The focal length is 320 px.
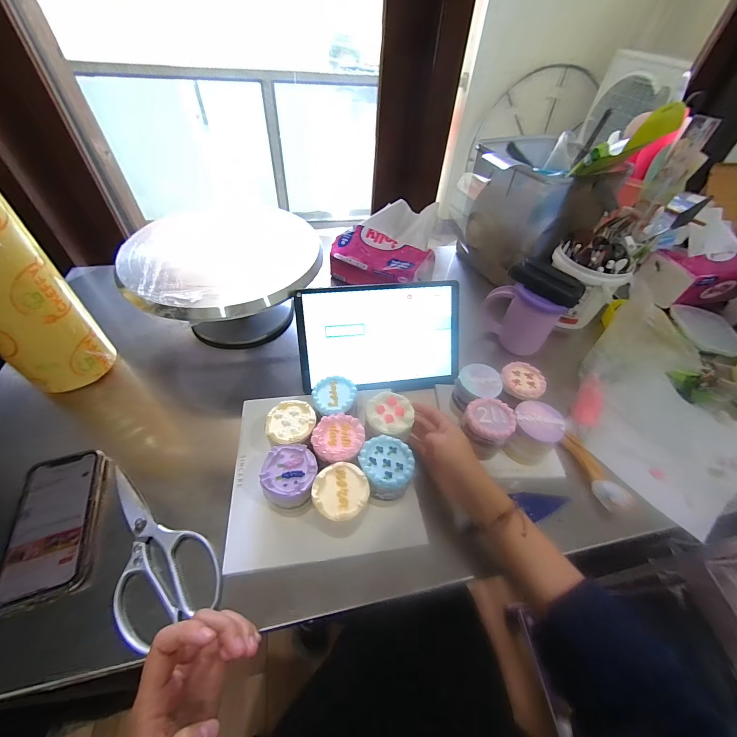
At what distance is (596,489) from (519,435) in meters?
0.116

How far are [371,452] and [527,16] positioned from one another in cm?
237.7

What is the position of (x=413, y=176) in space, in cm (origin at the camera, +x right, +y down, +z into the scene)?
(11.2, -47.3, 79.8)

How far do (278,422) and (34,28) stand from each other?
3.115 ft

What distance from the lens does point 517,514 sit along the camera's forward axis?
12.18 inches

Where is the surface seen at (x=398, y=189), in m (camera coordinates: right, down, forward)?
(0.075, -0.448, 0.810)

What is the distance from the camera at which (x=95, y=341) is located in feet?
1.516

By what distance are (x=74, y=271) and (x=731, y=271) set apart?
1.297 m

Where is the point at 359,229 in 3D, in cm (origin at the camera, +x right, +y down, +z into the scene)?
(-1.7, -26.7, 62.3)

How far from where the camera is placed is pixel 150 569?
1.063 feet

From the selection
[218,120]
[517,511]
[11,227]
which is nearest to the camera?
[517,511]

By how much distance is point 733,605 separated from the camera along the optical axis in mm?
384

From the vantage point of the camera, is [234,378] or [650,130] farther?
[234,378]

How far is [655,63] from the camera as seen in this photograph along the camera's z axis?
1475mm

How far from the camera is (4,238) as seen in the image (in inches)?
13.37

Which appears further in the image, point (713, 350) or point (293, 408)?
point (713, 350)

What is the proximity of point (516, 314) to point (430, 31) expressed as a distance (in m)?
0.564

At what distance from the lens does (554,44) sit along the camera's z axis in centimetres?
172.7

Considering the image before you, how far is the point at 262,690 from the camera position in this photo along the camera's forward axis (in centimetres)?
80.1

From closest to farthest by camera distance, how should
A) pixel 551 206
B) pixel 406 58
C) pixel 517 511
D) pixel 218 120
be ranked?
1. pixel 517 511
2. pixel 551 206
3. pixel 406 58
4. pixel 218 120

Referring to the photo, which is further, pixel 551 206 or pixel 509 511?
pixel 551 206

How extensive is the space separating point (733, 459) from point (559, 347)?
29.0 cm

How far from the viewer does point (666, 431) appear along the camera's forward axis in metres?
0.465
